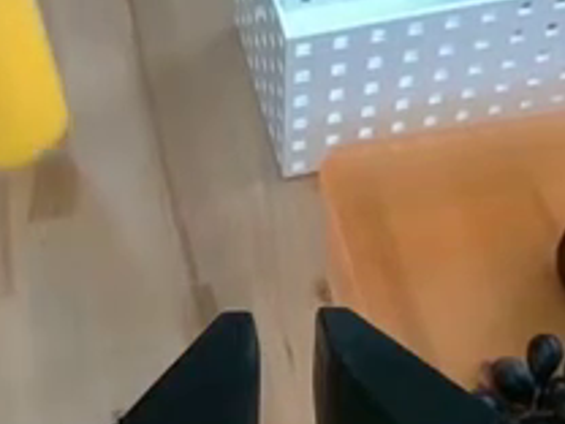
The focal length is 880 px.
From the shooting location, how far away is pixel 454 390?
3.32 inches

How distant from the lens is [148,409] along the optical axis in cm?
7.7

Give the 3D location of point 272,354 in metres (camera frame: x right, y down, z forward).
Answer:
(-0.006, 0.077, 0.481)

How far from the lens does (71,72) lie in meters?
0.59

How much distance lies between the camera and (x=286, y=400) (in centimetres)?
46.6

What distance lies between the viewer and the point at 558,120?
50.6cm

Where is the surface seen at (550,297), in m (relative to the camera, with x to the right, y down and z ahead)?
(0.147, 0.047, 0.502)

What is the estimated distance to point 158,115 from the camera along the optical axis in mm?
573

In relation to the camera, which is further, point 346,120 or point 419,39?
point 346,120

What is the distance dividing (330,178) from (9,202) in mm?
202

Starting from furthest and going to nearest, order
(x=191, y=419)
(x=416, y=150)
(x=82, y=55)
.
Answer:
(x=82, y=55), (x=416, y=150), (x=191, y=419)

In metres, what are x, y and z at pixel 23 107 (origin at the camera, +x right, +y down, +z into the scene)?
(-0.143, -0.058, 0.477)

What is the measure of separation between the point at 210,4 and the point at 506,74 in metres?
0.23

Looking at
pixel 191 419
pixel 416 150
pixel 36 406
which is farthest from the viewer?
pixel 416 150

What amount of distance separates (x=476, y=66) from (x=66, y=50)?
0.28 m

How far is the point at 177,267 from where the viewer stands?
51.0cm

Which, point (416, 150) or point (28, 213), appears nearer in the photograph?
point (416, 150)

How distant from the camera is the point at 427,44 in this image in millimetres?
475

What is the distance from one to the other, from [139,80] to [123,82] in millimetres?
11

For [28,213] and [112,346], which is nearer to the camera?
[112,346]

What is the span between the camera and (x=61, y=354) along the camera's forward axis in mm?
478

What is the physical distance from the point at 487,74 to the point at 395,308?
5.59 inches

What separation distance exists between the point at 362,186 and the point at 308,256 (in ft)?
0.17
